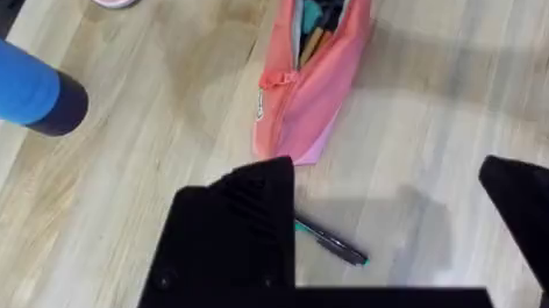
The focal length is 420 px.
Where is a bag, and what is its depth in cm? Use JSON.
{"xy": [304, 83], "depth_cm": 40.3}
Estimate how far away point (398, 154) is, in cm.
47.4
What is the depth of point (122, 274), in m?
0.47
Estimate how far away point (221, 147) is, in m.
0.49
